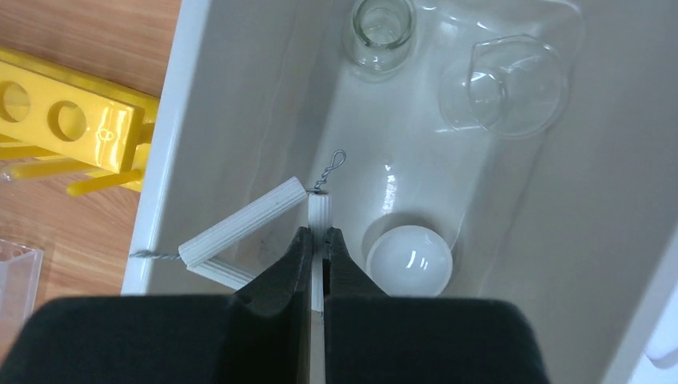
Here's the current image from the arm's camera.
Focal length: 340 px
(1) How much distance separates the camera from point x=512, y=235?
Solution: ~0.215 m
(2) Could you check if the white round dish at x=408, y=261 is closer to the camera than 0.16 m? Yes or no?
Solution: no
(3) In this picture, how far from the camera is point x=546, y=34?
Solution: ~0.229 m
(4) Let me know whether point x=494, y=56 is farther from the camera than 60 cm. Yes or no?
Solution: no
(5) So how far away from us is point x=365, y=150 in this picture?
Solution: ~0.270 m
